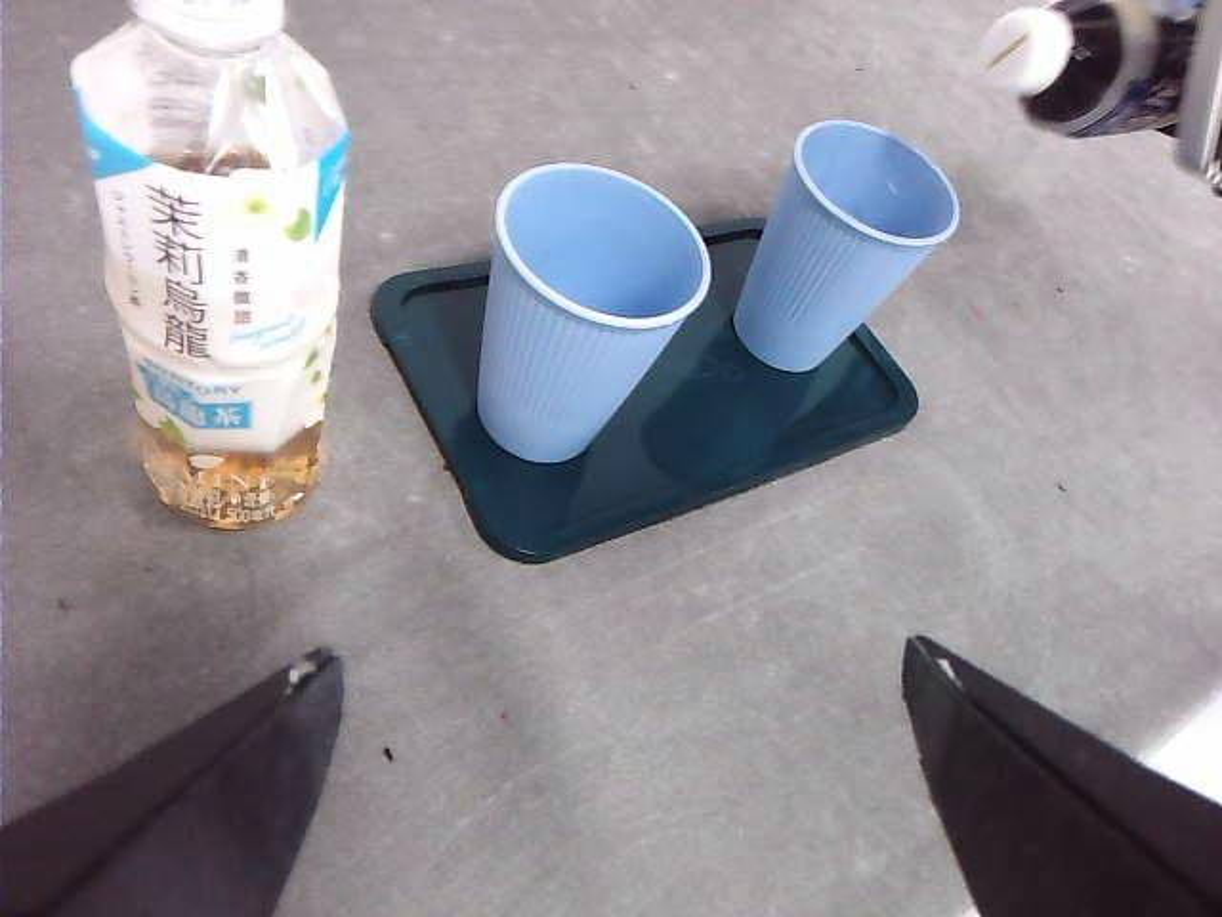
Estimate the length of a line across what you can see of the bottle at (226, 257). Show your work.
True size: about 6.3 cm
Opposite edges: (106, 278), (338, 239)
Size in the image = sqrt((338 - 106)^2 + (278 - 239)^2) = 235 px
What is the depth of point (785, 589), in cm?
39.8
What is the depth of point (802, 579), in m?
0.404
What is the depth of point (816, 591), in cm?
40.3
